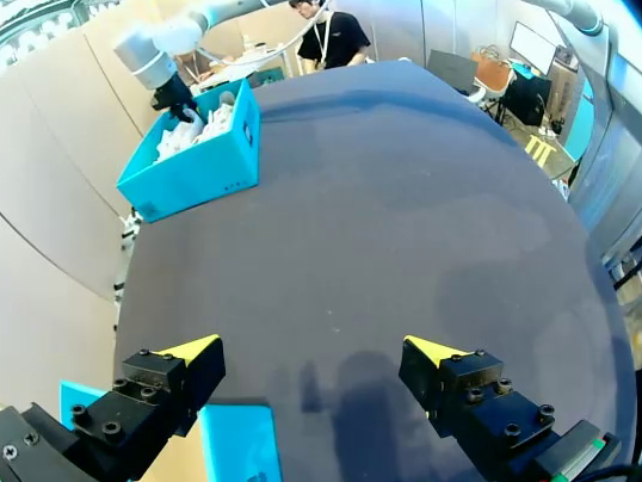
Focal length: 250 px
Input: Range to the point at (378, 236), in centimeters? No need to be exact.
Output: 38 centimeters
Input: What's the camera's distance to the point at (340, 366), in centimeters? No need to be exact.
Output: 28 centimeters
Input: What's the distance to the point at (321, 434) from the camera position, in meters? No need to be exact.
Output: 0.24 meters
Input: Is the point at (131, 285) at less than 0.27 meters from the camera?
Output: No
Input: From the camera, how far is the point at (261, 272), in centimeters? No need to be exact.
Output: 38 centimeters
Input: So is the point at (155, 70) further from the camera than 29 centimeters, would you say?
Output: Yes
